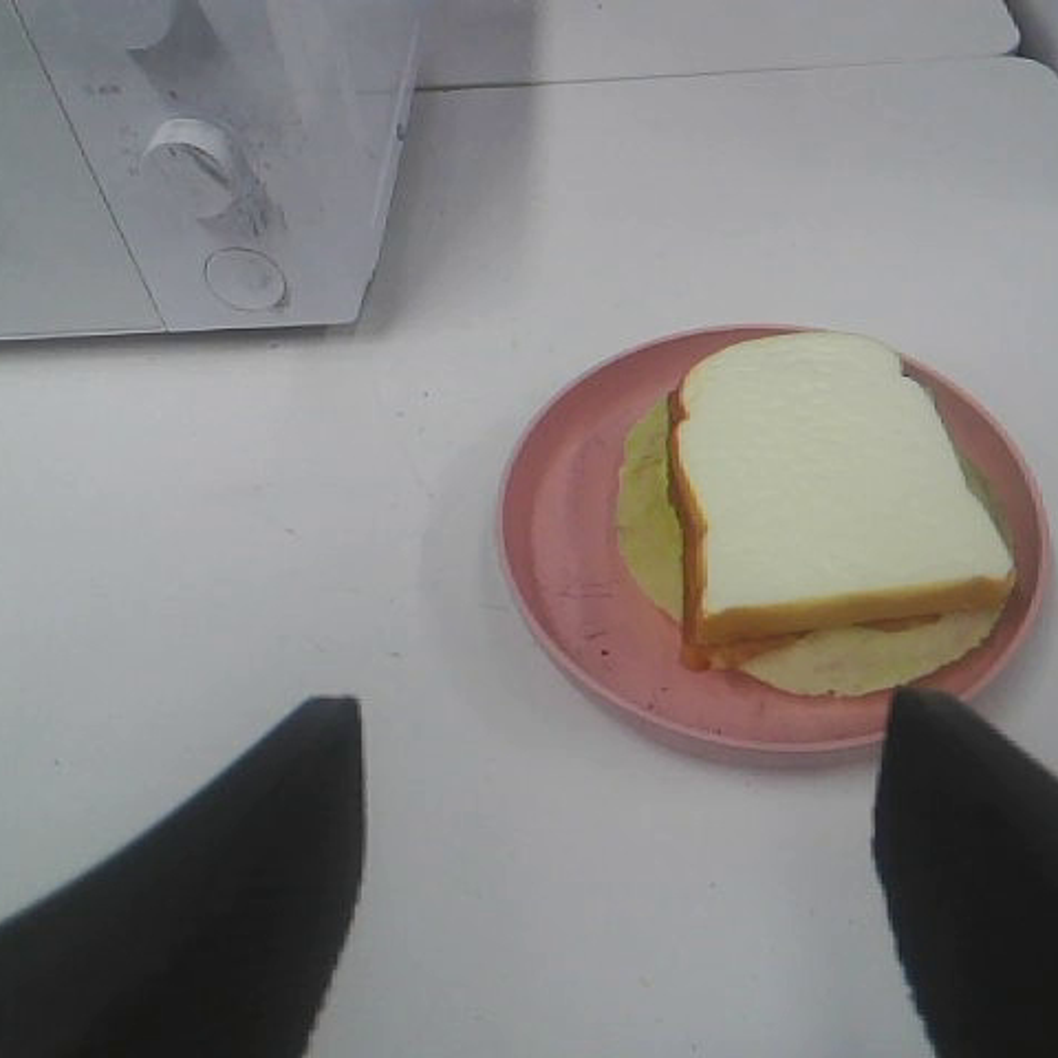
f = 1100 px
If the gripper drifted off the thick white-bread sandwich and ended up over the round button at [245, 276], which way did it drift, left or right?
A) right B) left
B
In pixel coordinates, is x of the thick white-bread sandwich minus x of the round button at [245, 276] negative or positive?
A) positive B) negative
A
